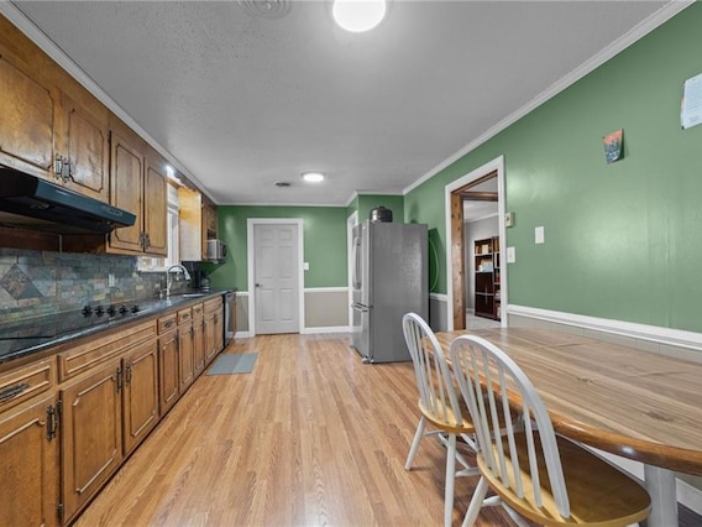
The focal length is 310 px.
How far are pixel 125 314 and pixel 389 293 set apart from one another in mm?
2710

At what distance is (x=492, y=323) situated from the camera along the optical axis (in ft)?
20.6

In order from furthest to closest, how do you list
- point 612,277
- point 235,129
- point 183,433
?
point 235,129, point 183,433, point 612,277

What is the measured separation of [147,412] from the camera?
6.74 feet

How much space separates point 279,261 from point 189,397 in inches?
121

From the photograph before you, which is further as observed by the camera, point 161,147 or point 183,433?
point 161,147

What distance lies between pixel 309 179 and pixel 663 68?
129 inches

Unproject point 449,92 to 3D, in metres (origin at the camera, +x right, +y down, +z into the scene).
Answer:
(0.67, -1.18, 2.14)

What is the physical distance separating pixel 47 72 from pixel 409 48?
1957mm

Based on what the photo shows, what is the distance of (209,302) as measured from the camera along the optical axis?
3.69 meters

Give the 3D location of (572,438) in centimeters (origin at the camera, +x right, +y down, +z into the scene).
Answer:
(58, 46, 83)

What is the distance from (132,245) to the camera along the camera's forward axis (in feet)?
7.88

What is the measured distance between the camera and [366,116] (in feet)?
8.01

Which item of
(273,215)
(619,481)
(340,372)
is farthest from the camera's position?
(273,215)

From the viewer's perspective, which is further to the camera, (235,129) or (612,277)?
(235,129)

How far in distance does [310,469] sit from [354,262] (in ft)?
9.03

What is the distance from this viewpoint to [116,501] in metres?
1.52

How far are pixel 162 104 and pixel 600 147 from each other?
287cm

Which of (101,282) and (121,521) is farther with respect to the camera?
(101,282)

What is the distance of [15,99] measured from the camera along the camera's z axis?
142 cm

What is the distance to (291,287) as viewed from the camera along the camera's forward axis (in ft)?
18.4

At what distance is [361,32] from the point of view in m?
1.55

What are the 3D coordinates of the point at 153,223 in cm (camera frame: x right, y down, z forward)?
(-181, -37, 276)
